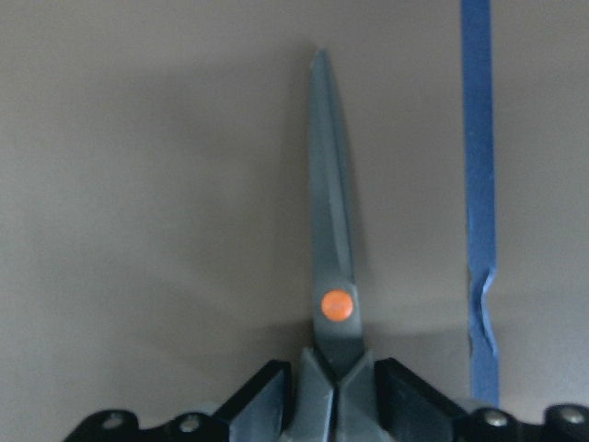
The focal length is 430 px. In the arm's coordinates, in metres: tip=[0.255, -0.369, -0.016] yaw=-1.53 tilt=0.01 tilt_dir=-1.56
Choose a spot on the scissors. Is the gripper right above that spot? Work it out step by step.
Scissors: pixel (334, 277)
Going straight down, the gripper lands at: (329, 375)
Gap right in the picture ≈ 0.000 m
Gap up in the picture ≈ 0.042 m
Picture right, in the arm's axes = (cos(yaw), sin(yaw)) = (cos(-1.53), sin(-1.53)) = (0.041, -0.999)
Picture up, in the arm's axes = (-sin(yaw), cos(yaw)) = (0.999, 0.041)
Move = gap right · picture right + gap up · picture up = 0.000 · (0.041, -0.999) + 0.042 · (0.999, 0.041) = (0.042, 0.002) m
Goal = tip + move = (0.255, -0.369) + (0.042, 0.002) = (0.297, -0.367) m
Distance to move = √(0.042² + 0.002²) = 0.042 m
Lined up (within 0.02 m)? 0.042 ≥ 0.02, so no
